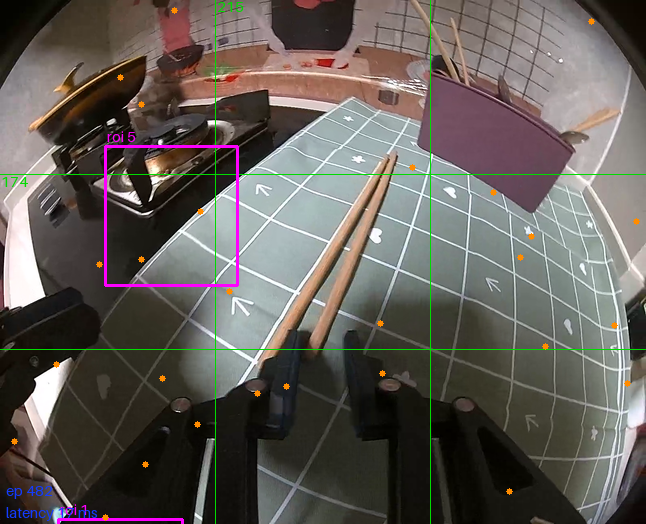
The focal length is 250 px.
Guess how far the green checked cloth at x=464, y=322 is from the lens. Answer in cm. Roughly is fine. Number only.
14

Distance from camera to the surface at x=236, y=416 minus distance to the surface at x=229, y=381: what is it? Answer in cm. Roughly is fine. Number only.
-5

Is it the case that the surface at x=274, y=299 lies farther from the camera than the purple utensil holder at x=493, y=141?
no

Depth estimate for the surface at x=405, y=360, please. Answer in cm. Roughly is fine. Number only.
12

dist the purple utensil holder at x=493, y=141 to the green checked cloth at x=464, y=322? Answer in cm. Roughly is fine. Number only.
21

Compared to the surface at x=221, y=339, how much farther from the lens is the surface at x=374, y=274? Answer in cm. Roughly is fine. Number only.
3

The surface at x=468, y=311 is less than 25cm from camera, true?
yes

